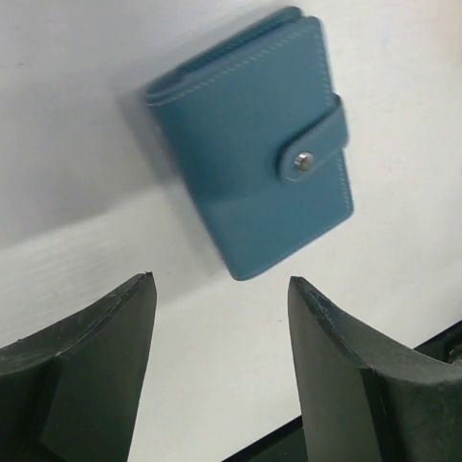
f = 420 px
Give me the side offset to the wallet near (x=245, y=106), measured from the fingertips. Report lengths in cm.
0.8 cm right
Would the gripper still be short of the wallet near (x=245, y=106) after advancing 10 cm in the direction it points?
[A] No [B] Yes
A
